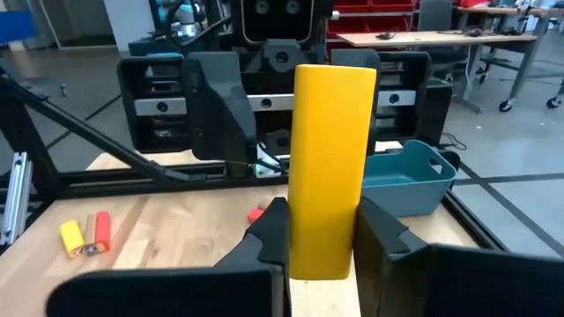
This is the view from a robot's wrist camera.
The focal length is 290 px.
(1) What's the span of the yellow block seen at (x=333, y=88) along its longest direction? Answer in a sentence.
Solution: The maximum extent of the yellow block seen at (x=333, y=88) is roughly 7.4 cm.
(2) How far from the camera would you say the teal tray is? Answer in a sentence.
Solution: The range from the camera to the teal tray is 43.2 cm.
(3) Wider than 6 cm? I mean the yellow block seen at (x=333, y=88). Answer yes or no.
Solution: no
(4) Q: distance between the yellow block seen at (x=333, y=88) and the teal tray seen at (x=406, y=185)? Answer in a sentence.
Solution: Taking depth into account, the yellow block seen at (x=333, y=88) and the teal tray seen at (x=406, y=185) are 38.9 cm apart.
